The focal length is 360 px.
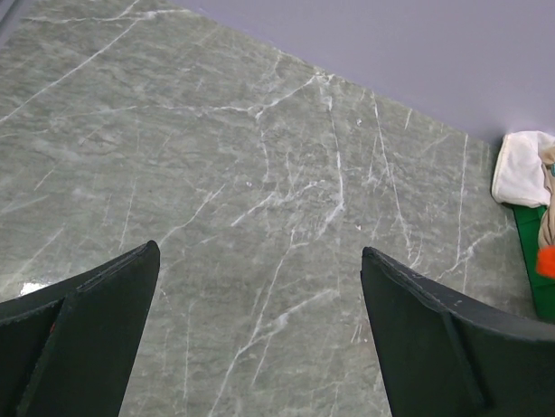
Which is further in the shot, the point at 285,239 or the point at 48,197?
the point at 285,239

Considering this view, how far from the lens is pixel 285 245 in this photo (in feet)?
1.526

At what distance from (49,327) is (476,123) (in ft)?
2.678

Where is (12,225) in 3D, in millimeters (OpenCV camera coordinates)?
(-265, 17, 345)

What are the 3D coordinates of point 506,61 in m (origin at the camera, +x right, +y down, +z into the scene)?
(0.383, -0.246, 0.591)

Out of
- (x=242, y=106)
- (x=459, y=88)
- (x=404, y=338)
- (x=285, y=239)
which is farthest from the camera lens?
(x=459, y=88)

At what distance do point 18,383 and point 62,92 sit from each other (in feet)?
1.450

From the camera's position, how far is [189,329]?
1.239ft

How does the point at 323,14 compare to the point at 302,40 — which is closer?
the point at 323,14

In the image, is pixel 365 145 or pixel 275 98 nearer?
pixel 275 98

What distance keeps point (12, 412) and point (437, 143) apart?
736 mm

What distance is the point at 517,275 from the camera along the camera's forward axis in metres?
0.640

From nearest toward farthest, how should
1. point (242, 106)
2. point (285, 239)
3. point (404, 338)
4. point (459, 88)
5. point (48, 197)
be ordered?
point (404, 338) < point (48, 197) < point (285, 239) < point (242, 106) < point (459, 88)

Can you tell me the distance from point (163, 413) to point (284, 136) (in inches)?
15.19

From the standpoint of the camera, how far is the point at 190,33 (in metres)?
0.535

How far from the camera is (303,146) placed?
1.780ft

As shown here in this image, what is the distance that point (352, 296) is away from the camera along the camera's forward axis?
47.8 centimetres

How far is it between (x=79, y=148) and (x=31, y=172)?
0.055 meters

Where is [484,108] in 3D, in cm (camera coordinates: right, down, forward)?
(40.1, -19.3, 68.7)

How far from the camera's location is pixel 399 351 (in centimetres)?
10.5

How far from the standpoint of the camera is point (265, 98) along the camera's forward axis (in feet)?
1.798

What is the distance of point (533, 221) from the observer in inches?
25.85

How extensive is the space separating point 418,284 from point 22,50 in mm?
515
